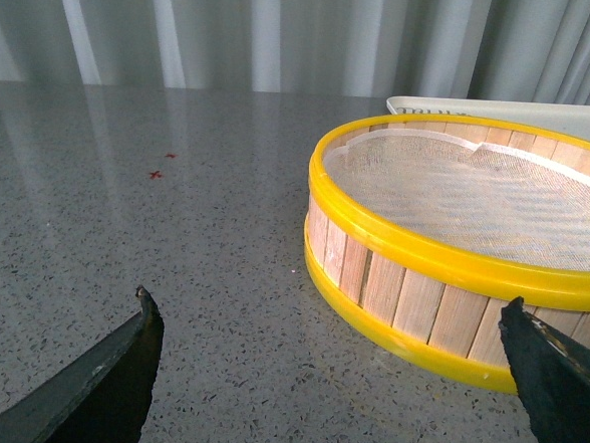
<question>What's the distance to the point at (x=248, y=74) from the camera position in centimeters? Return JSON.</question>
<answer>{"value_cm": 70}</answer>
<question>Need depth of the steamer basket @ (x=424, y=279) from the camera. Answer in centimeters. Return JSON.</question>
<answer>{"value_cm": 17}</answer>
<question>Distance of the point at (x=284, y=389) from the lens in centimeters? Return JSON.</question>
<answer>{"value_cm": 18}</answer>
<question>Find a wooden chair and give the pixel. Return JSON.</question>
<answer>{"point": null}</answer>
